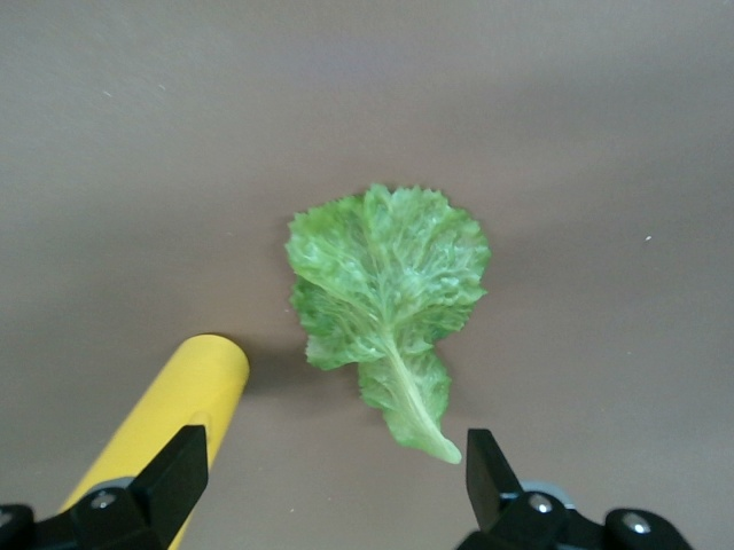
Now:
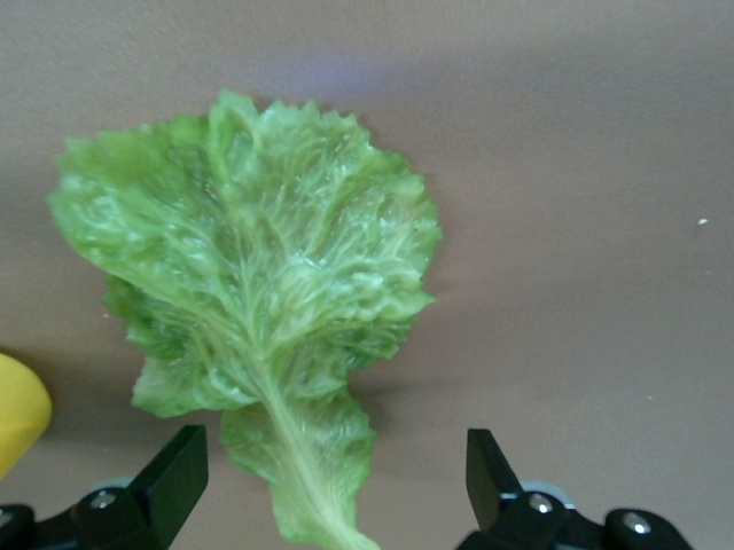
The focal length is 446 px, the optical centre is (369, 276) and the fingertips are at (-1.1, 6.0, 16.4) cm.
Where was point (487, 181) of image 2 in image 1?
[516, 221]
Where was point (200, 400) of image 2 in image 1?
[351, 356]
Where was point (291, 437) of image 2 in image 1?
[406, 376]
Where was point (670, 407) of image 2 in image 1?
[643, 359]
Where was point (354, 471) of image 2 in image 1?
[439, 403]
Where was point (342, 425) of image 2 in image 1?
[431, 373]
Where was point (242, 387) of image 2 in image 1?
[377, 347]
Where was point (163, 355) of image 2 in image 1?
[320, 334]
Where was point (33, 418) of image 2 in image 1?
[242, 378]
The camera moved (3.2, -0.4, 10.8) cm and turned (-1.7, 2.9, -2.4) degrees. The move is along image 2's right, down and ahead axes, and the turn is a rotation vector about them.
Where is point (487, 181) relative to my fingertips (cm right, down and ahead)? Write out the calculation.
Match in image 1: (516, 221)
Lens distortion: small
With the camera's turn undone = (516, 221) rotated by (1.7, -2.9, 2.4) degrees = (494, 214)
Shift in y = 214 - 181 = 33 px
Pixels from centre = 214 - 276 = -62 px
Depth = (focal length * move down - pixels from centre * move ahead) / shift = (446 * (-0.4) - (-62) * 10.8) / 33 = (-178.4 - (-669.6)) / 33 = 491.2 / 33 = 14.9 cm
Right of the camera = (x - centre x) * depth / focal length = (487 - 369) * 14.9 / 446 = 3.9 cm
Down from the camera = (y - centre y) * depth / focal length = (181 - 276) * 14.9 / 446 = -3.2 cm
Offset = (right, down, depth) - fingertips = (3.9, -3.2, 14.9) - (-1.1, 6.0, 16.4) = (5.0, -9.2, -1.5) cm
Between the fingers? no
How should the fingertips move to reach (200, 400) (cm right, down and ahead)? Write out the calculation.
Match in image 1: (351, 356)
Lens distortion: small
With the camera's turn undone = (351, 356) rotated by (1.7, -2.9, 2.4) degrees = (325, 341)
Shift in x = 325 - 200 = 125 px
Pixels from centre = 325 - 369 = -44 px
Depth = (focal length * move right - pixels from centre * move ahead) / shift = (446 * 3.2 - (-44) * 10.8) / 125 = (1427.2 - (-475.2)) / 125 = 1902.4 / 125 = 15.2 cm
Right of the camera = (x - centre x) * depth / focal length = (200 - 369) * 15.2 / 446 = -5.8 cm
Down from the camera = (y - centre y) * depth / focal length = (400 - 276) * 15.2 / 446 = 4.2 cm
Offset = (right, down, depth) - fingertips = (-5.8, 4.2, 15.2) - (-1.1, 6.0, 16.4) = (-4.7, -1.8, -1.2) cm
Between the fingers? no
